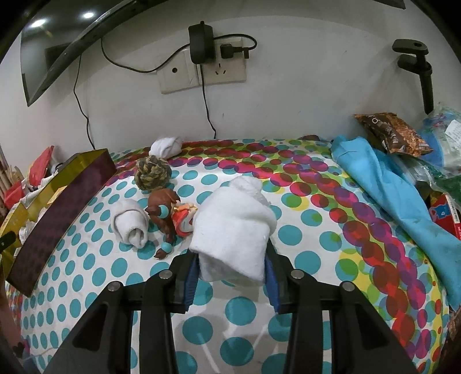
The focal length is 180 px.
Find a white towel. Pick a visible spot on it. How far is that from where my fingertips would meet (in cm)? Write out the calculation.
Where the fingertips would meet: at (231, 244), depth ~ 12.9 cm
White towel: at (234, 223), depth ~ 10.5 cm
Forward = object depth - fingertip depth = 10.5 - 12.9 = -2.4 cm
Right of the fingertips ~ 0.2 cm
Down from the fingertips ~ -2.0 cm
Straight-line distance = sqrt(forward**2 + right**2 + down**2) = sqrt((-2.4)**2 + 0.2**2 + (-2.0)**2) = 3.1 cm
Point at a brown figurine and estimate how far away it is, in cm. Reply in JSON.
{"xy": [165, 196], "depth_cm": 17.3}
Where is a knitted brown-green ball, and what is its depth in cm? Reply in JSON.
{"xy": [152, 174], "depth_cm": 21.6}
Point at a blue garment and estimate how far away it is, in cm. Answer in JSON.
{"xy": [372, 168], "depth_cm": 18.3}
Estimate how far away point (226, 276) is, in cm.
10.1
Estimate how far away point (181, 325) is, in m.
0.111
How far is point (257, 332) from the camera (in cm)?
10.2
